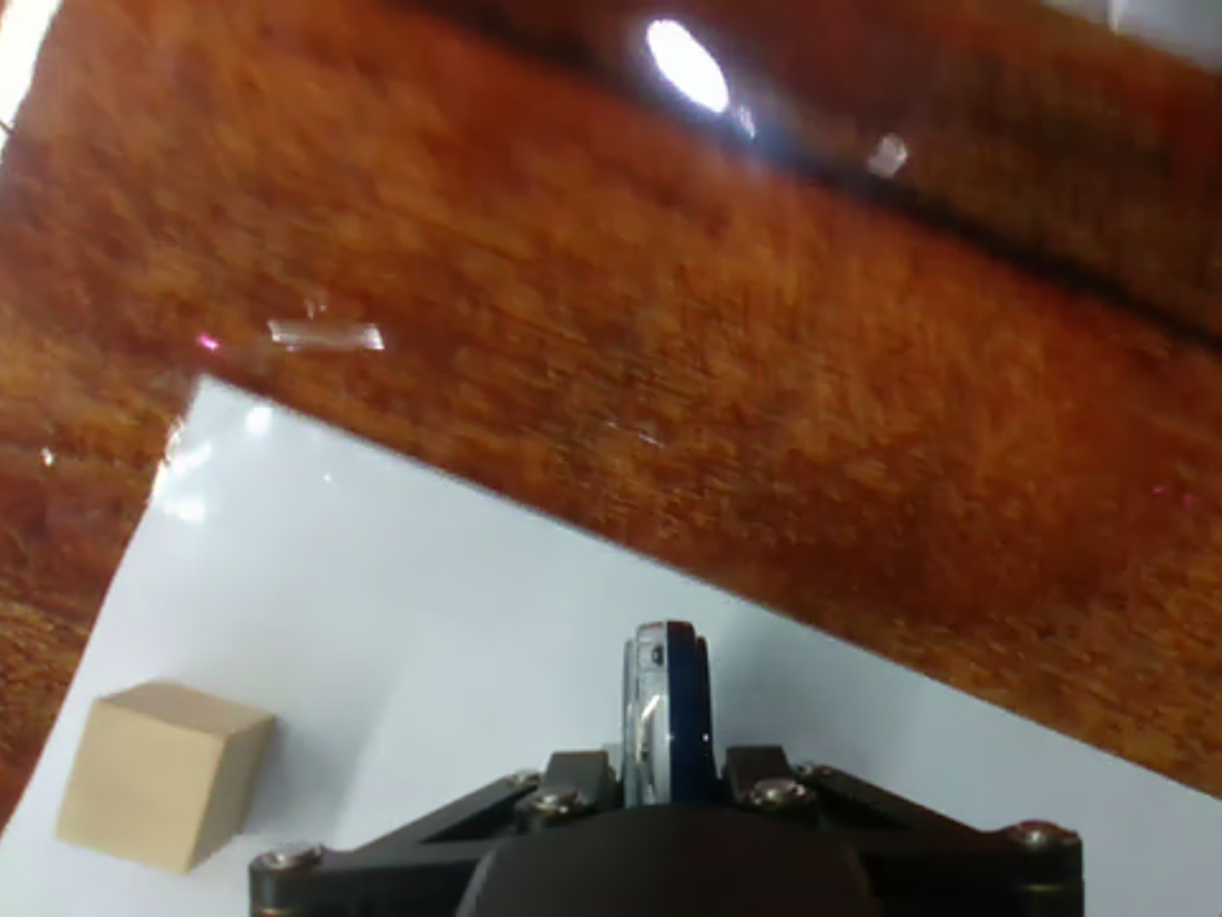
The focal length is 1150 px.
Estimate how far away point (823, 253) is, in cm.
27.9
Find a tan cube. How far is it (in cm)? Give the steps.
Pixel: (174, 742)
Opposite edges: (137, 860), (190, 690)
Span in pixels = sqrt((190 - 137)^2 + (860 - 690)^2) = 178 px
Physical span ≈ 3.7 cm
Distance from the camera = focal length * physical span / span in pixels = 1150 * 3.7 / 178 = 23.9 cm
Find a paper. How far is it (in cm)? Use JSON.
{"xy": [342, 589], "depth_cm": 27.3}
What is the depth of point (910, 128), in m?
0.281
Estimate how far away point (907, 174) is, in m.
0.280
